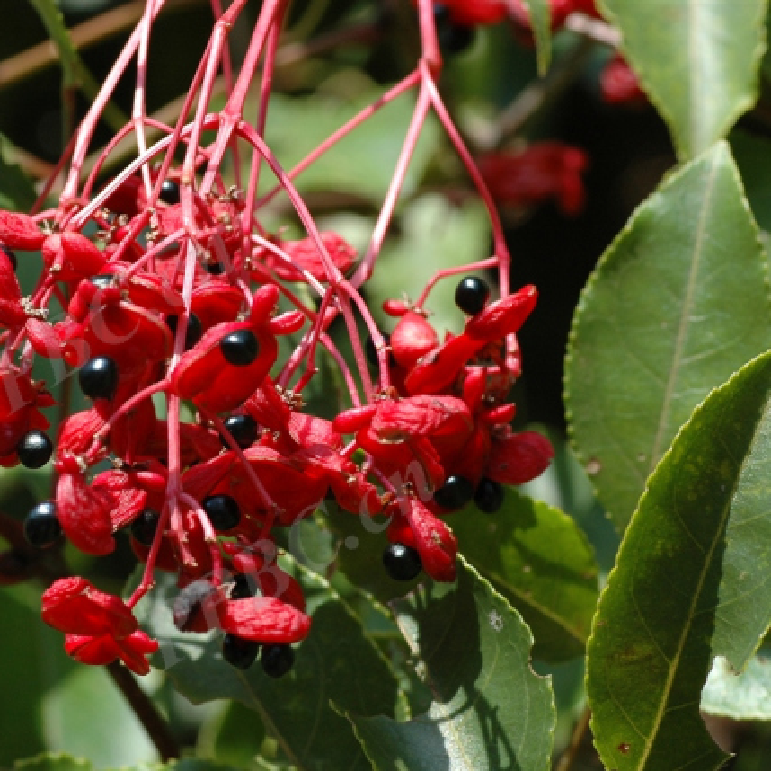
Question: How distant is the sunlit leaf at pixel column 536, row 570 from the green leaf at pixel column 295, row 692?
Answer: 38 millimeters

